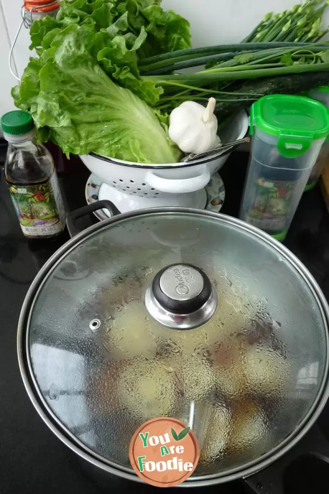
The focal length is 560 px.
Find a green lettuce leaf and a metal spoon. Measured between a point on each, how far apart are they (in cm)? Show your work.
Green lettuce leaf: at (89, 105), depth ≈ 68.8 cm
Metal spoon: at (215, 150), depth ≈ 69.6 cm
Difference across the image ≈ 16.4 cm
Depth difference = 69.6 − 68.8 = 0.8 cm
Distance = √(difference across the image² + depth difference²) = √(16.4² + 0.8²) = 16.4 cm
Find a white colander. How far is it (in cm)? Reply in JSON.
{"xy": [161, 175], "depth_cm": 69.5}
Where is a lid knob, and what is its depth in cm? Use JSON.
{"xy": [181, 297], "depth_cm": 57.7}
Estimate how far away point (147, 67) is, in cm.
75.0
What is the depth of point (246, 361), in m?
0.581
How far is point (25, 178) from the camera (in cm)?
74.0
